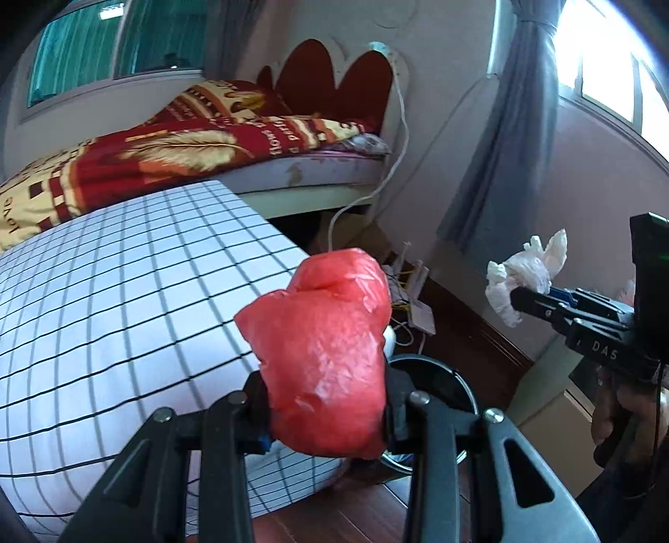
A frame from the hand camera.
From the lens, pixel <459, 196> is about 65 cm away.
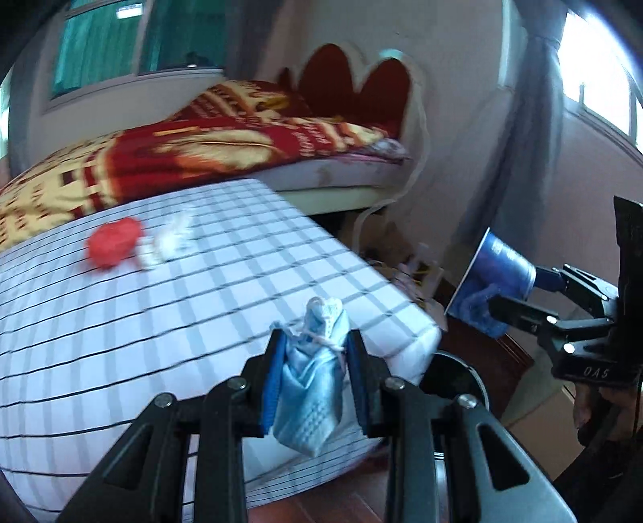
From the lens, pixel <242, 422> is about 6 cm away.
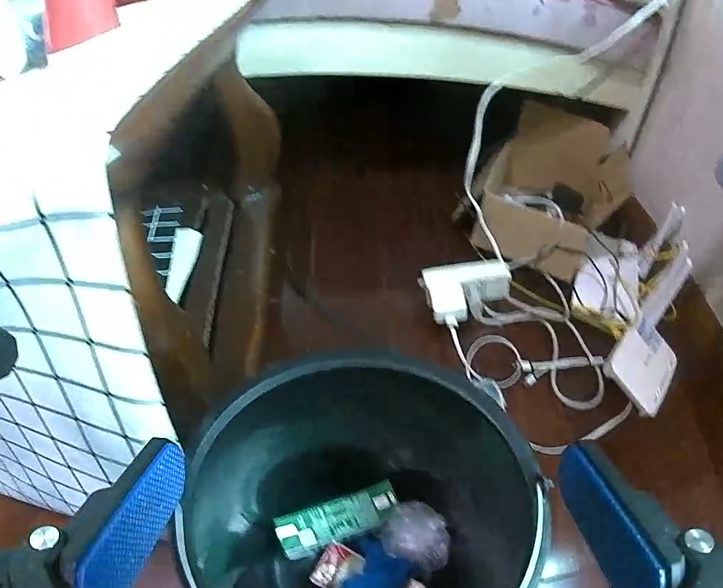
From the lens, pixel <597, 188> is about 76 cm away.
